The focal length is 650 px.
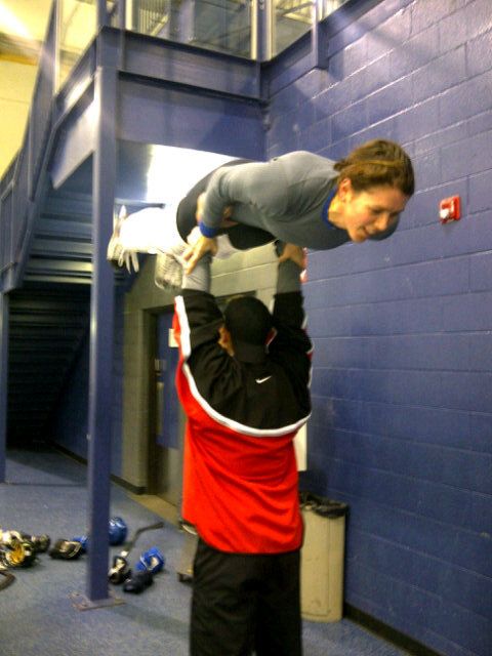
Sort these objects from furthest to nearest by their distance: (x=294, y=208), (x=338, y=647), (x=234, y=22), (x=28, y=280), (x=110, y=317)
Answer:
1. (x=28, y=280)
2. (x=234, y=22)
3. (x=110, y=317)
4. (x=338, y=647)
5. (x=294, y=208)

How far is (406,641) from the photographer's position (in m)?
3.09

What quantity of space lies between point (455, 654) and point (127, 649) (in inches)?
59.9

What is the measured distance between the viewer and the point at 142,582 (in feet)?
12.8

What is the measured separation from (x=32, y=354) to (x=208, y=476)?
7.21 meters

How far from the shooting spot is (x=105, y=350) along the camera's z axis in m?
3.73

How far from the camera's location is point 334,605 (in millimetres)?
3422

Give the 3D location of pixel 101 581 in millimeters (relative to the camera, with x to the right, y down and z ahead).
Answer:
(-819, 1443, 3709)

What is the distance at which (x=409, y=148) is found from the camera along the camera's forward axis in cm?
312

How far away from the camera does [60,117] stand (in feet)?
14.8

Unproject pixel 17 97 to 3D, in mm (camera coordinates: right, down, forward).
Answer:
(-3749, -3782, 10719)

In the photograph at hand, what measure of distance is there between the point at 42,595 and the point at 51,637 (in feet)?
2.06

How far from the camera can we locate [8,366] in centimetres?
859

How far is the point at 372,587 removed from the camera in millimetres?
3301

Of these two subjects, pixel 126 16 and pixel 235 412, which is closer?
pixel 235 412

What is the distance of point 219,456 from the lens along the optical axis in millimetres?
1857

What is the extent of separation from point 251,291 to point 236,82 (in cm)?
138

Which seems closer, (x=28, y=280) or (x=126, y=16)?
(x=126, y=16)

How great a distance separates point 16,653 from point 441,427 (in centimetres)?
225

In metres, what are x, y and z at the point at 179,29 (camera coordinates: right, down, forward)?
(-0.47, -2.13, 4.64)

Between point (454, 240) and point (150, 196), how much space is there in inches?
115

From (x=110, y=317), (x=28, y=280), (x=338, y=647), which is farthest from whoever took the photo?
(x=28, y=280)
